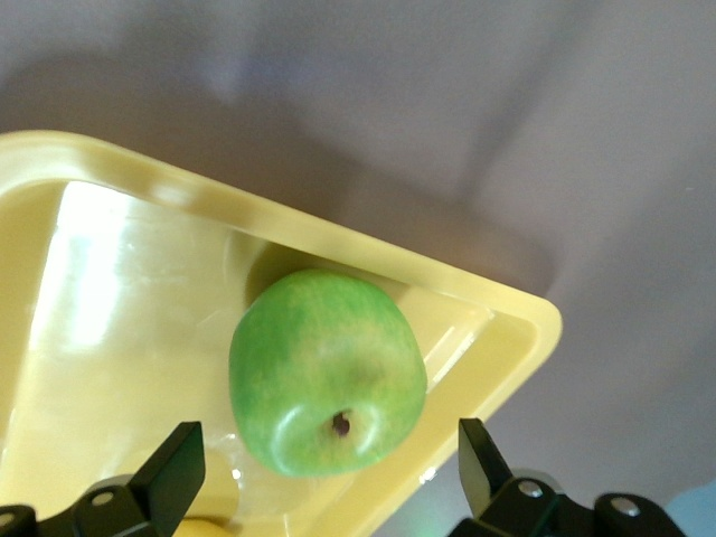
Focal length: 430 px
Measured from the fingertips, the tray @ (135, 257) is 10.2 cm away.
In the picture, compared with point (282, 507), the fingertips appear higher.
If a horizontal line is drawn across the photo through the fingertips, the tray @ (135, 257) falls above it.
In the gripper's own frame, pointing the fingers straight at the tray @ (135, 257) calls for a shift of 7.8 cm left and 6.3 cm up.
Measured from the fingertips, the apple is 2.3 cm away.
